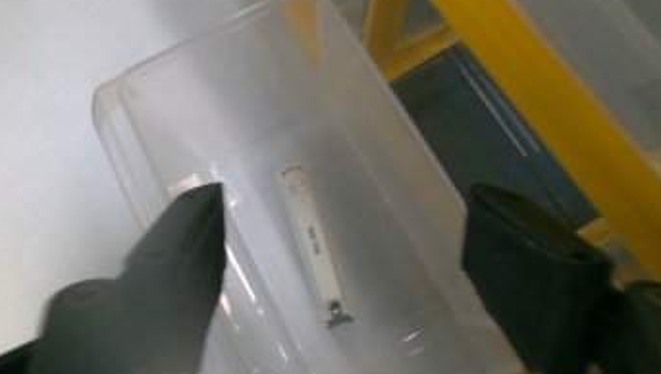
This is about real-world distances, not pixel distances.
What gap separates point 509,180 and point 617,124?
116 mm

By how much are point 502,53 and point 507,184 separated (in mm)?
114

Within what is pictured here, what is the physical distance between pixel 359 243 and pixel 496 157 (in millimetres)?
78

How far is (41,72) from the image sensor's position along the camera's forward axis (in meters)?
0.227

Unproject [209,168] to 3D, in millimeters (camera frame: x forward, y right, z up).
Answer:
(214, -63, 9)

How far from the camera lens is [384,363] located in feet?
0.625

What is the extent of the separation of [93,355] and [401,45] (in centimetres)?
16.5

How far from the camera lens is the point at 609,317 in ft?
0.222

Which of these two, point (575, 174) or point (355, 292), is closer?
point (575, 174)

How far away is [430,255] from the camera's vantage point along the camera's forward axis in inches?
7.89

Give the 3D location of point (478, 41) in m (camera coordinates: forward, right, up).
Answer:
(0.108, 0.037, 0.037)

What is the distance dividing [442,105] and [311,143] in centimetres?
6.8

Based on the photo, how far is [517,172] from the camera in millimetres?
205

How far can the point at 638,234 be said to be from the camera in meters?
0.093

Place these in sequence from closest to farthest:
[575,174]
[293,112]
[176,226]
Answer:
[176,226] → [575,174] → [293,112]

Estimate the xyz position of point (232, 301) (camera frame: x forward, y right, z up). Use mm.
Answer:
(197, -47, -55)

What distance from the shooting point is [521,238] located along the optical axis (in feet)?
0.253

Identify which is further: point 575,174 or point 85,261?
point 85,261

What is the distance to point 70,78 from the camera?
0.227m

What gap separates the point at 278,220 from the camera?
20.6cm

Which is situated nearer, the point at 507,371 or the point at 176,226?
the point at 176,226

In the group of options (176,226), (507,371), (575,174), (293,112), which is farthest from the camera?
(293,112)
